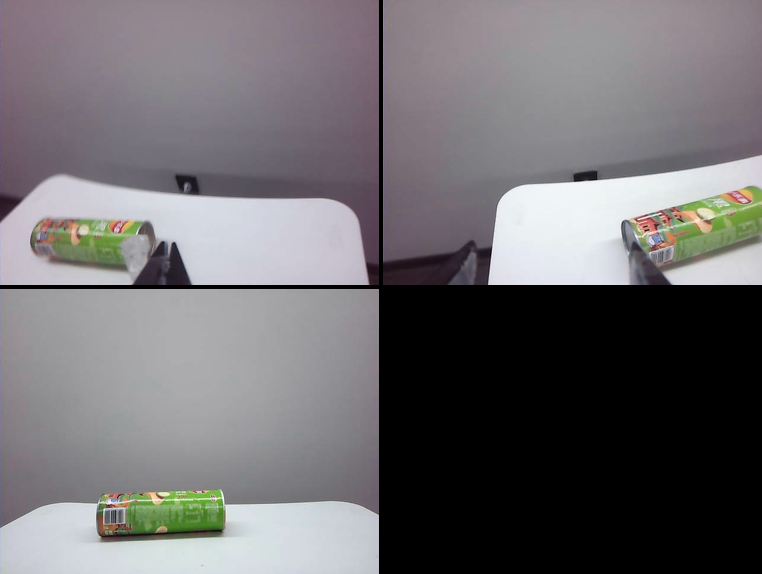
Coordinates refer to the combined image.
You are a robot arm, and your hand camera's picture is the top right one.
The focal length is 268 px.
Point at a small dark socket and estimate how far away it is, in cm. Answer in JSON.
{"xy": [585, 176], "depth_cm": 95.8}
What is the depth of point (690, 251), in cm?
35.3
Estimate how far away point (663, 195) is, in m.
0.481
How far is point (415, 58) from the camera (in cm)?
66.2
